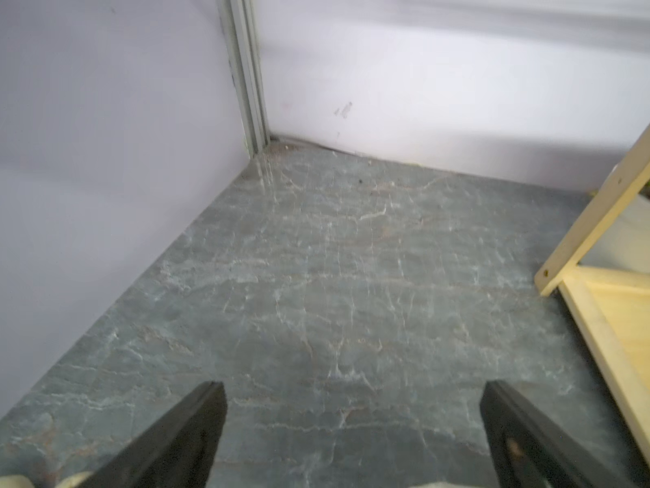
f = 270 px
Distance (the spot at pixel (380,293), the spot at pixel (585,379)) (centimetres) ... 17.1
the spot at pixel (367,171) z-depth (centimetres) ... 41.1
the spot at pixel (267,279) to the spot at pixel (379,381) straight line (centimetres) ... 13.7
